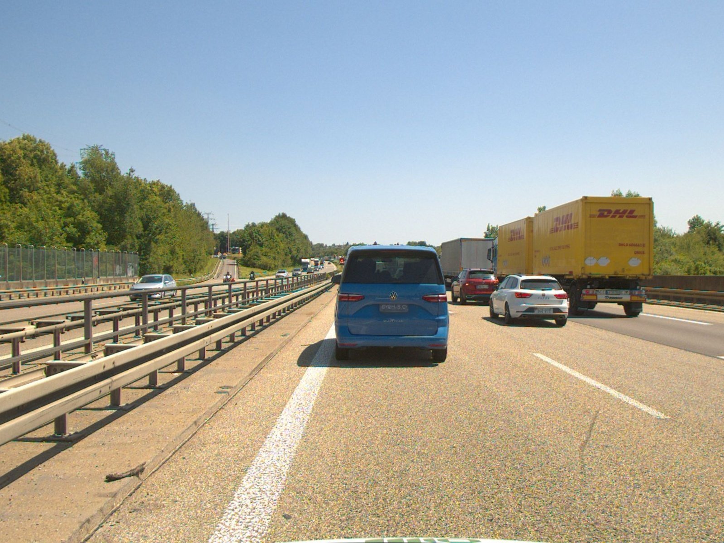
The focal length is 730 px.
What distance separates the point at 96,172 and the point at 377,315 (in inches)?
2900

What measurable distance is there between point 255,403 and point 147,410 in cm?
127

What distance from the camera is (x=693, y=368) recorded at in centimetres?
1173

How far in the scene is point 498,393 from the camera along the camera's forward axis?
8.89m

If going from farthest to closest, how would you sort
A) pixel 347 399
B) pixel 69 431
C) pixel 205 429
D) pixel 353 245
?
pixel 353 245 → pixel 347 399 → pixel 205 429 → pixel 69 431

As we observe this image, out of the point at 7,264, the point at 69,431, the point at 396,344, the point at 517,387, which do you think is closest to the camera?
the point at 69,431

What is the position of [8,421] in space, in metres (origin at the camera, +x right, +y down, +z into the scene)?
(-2.10, 0.85, 4.41)

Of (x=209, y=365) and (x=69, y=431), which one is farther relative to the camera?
(x=209, y=365)

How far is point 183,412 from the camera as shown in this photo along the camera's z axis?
7.29m

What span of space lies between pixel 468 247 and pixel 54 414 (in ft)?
173

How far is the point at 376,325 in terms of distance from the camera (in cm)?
1134

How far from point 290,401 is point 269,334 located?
7.42 metres

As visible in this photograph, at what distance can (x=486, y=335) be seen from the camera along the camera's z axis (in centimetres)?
1694

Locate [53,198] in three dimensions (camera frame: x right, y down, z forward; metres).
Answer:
(-33.21, -7.50, 79.63)

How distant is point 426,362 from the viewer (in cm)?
1182

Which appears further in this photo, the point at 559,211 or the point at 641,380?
the point at 559,211

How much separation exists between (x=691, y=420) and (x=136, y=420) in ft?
18.1

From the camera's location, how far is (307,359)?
484 inches

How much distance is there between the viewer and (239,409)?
7846 mm

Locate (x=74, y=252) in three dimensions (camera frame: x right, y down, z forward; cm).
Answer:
(-2412, -151, 6218)

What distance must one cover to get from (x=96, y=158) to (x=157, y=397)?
251 feet

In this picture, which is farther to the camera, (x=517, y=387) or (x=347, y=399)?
(x=517, y=387)

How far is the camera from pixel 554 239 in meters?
29.2
